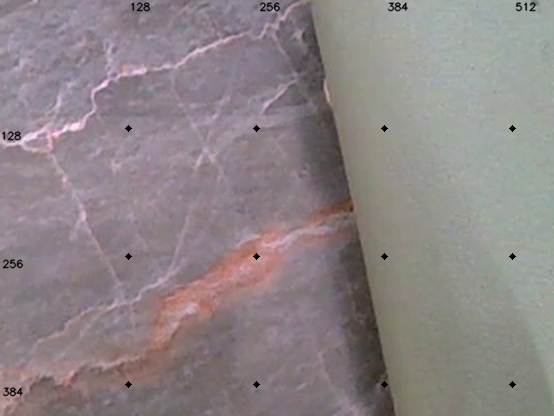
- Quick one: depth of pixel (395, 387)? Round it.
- Its depth is about 10 centimeters.
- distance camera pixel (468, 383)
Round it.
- It's 9 centimeters away.
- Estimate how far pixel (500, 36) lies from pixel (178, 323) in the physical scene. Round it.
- ~5 centimeters
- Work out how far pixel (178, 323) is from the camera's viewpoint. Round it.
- Around 10 centimeters.
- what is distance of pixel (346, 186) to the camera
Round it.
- The camera is 11 centimeters from pixel (346, 186).
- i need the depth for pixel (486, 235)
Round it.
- The camera is 9 centimeters from pixel (486, 235).
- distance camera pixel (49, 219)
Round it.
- Roughly 10 centimeters from the viewpoint.
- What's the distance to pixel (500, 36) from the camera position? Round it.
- Somewhere near 10 centimeters.
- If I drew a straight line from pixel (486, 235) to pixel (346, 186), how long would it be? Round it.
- Approximately 2 centimeters.
